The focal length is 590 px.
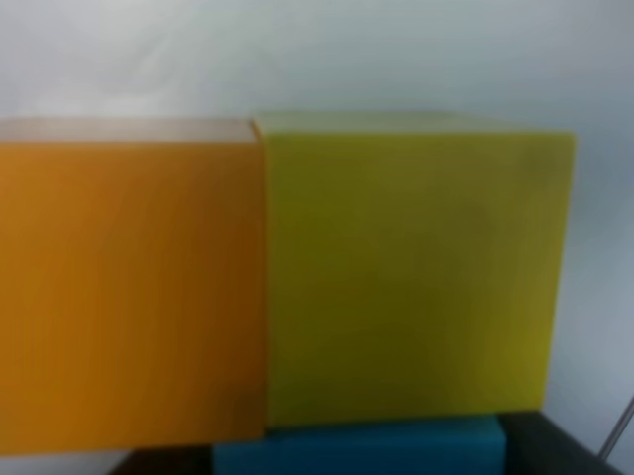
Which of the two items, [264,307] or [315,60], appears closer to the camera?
[264,307]

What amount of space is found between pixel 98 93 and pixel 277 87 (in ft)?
0.097

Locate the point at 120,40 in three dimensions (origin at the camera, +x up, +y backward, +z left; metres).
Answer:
(0.032, -0.097, 0.031)

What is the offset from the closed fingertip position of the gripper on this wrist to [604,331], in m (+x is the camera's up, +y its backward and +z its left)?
(0.012, -0.007, -0.056)

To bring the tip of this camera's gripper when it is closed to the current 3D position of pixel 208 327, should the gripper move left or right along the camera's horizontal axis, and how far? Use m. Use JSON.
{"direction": "left", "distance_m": 0.019}

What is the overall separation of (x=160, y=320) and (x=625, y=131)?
0.094 metres

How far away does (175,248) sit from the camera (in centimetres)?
7.4

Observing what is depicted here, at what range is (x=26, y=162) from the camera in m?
0.069

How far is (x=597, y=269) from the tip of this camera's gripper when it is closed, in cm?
5.9

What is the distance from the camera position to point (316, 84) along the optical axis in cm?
10.4

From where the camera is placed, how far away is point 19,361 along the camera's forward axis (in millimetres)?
75

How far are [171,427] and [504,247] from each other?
2.00 inches

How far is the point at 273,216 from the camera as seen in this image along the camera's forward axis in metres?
0.074

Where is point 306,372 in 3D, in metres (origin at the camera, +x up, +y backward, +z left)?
(-0.018, -0.081, 0.001)

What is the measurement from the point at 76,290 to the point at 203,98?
0.139ft

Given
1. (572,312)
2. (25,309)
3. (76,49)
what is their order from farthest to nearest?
(572,312) → (76,49) → (25,309)

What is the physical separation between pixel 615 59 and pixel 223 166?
0.270 feet

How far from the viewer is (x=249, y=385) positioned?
0.081m

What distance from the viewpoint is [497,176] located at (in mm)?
77

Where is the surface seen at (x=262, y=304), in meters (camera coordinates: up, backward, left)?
(-0.008, -0.078, 0.007)

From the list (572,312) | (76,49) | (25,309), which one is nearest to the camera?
(25,309)

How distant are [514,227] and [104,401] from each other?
0.059 m

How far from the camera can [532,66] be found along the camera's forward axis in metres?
0.110

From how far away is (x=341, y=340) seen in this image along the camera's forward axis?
0.080 m

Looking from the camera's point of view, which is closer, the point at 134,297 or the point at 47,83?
the point at 134,297

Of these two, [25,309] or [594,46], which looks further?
[594,46]
